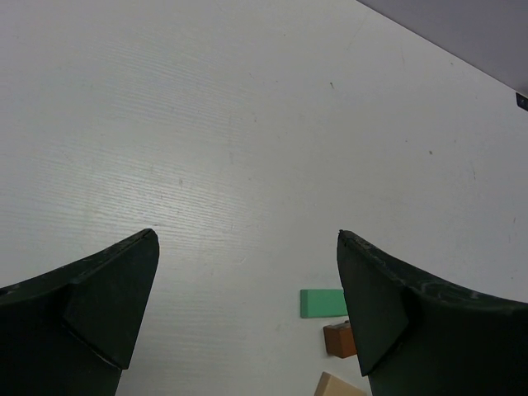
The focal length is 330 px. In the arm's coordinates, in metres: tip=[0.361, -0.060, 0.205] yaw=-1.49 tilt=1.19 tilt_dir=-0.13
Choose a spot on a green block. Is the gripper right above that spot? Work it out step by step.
Green block: pixel (319, 303)
Going straight down, the gripper lands at: (164, 262)
Gap right in the image ≈ 0.172 m
Gap up in the image ≈ -0.042 m
Image right, in the arm's axes = (cos(yaw), sin(yaw)) = (cos(-1.49), sin(-1.49)) = (0.081, -0.997)
Image up, in the arm's axes = (-sin(yaw), cos(yaw)) = (0.997, 0.081)
Move = gap right * image right + gap up * image up = 0.172 * (0.081, -0.997) + (-0.042) * (0.997, 0.081) = (-0.028, -0.175) m
Target = tip + move = (0.361, -0.060) + (-0.028, -0.175) = (0.333, -0.235) m
Distance to move = sqrt((-0.028)^2 + (-0.175)^2) = 0.177 m
Lined up (within 0.02 m)? 0.177 >= 0.02, so no
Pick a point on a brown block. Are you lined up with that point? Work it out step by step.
Brown block: pixel (340, 344)
Going straight down, the gripper lands at: (164, 262)
Gap right in the image ≈ 0.189 m
Gap up in the image ≈ -0.086 m
Image right, in the arm's axes = (cos(yaw), sin(yaw)) = (cos(-1.49), sin(-1.49)) = (0.081, -0.997)
Image up, in the arm's axes = (-sin(yaw), cos(yaw)) = (0.997, 0.081)
Move = gap right * image right + gap up * image up = 0.189 * (0.081, -0.997) + (-0.086) * (0.997, 0.081) = (-0.070, -0.195) m
Target = tip + move = (0.361, -0.060) + (-0.070, -0.195) = (0.291, -0.255) m
Distance to move = sqrt((-0.070)^2 + (-0.195)^2) = 0.207 m
Lined up (within 0.02 m)? 0.207 >= 0.02, so no
